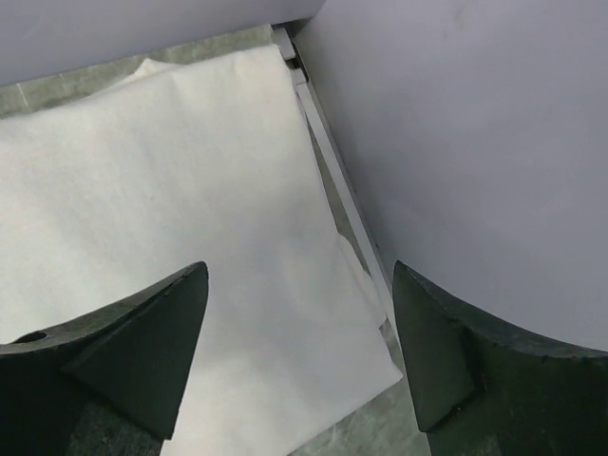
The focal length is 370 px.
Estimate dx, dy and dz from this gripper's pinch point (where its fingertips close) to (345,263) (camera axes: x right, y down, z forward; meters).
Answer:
(0.027, 0.006, 0.096)

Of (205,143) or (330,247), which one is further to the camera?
(330,247)

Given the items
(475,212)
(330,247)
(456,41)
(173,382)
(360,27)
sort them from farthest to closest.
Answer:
(330,247)
(360,27)
(475,212)
(456,41)
(173,382)

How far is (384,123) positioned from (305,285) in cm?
10.9

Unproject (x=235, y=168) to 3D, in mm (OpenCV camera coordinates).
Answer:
(-45, -34, 221)

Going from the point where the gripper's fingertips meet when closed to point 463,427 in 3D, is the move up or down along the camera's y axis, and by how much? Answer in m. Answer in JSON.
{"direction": "down", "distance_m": 0.025}

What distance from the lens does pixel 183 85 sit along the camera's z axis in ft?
0.687

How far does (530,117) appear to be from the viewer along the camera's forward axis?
0.139 meters

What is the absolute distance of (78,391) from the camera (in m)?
0.069

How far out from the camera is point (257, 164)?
226 millimetres

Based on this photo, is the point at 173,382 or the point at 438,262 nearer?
the point at 173,382

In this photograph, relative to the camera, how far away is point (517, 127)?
0.478ft

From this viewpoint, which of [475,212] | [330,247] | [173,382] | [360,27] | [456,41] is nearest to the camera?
[173,382]

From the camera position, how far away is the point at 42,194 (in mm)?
186

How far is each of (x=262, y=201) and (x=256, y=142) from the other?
36 mm

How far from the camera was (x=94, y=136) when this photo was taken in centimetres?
19.3

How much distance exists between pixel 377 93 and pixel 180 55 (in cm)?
11.5

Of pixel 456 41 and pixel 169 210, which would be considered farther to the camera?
pixel 169 210

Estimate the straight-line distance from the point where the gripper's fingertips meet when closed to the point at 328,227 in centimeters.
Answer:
9.5

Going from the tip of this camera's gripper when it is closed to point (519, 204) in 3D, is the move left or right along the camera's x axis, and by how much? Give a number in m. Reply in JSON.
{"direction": "right", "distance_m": 0.094}

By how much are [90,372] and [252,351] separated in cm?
15.6

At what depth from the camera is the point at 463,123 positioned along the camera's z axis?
0.552ft

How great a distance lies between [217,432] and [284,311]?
78 mm

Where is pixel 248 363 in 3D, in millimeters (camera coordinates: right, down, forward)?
(-37, 81, 220)

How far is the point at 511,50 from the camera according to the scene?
13.6 cm

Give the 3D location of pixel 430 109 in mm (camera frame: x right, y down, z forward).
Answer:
(58, -57, 183)

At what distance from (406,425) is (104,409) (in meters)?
0.232
